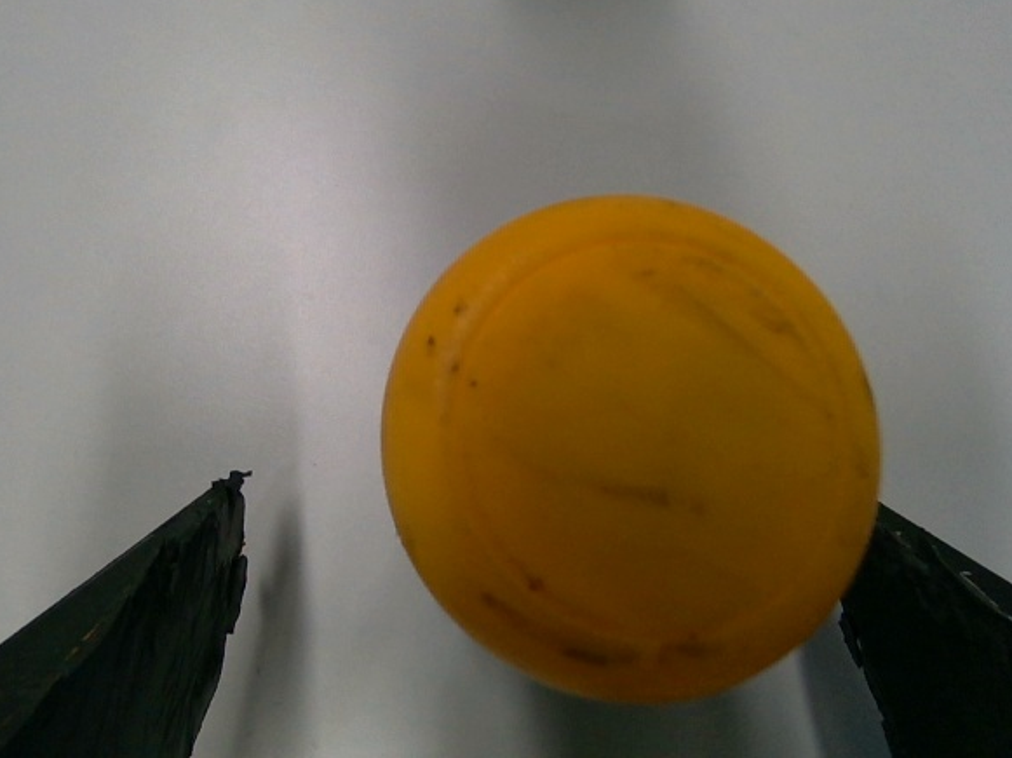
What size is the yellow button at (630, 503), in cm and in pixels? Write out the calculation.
Real size ~ 4.5 cm
Opposite edges: (630, 197), (630, 701)
Apparent size = 701 - 197 = 504 px
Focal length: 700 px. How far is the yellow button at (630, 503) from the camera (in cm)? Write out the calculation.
Depth = focal length * real size / apparent size = 700 * 4.5 / 504 = 6.2 cm
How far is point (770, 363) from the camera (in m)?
0.061
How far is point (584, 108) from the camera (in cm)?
13.7
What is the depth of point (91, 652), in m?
0.065
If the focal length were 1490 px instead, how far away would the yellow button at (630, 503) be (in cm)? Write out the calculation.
Depth = focal length * real size / apparent size = 1490 * 4.5 / 504 = 13.3 cm
